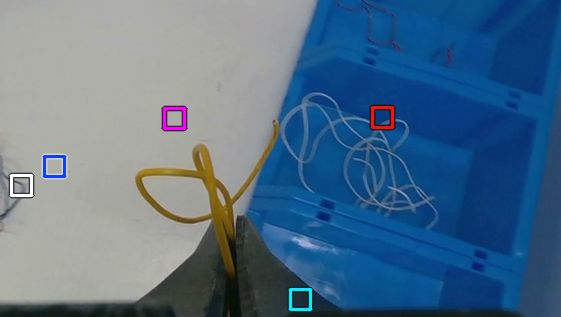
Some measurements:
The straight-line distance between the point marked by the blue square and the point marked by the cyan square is 47.1 centimeters.
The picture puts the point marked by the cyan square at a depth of 7.9 centimeters.
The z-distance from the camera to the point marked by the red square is 50.0 centimeters.
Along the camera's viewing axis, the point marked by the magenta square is 49.6 centimeters out.
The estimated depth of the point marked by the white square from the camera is 45.9 centimeters.
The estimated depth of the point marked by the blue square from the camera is 46.8 centimeters.
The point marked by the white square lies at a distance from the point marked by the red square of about 41.9 centimeters.
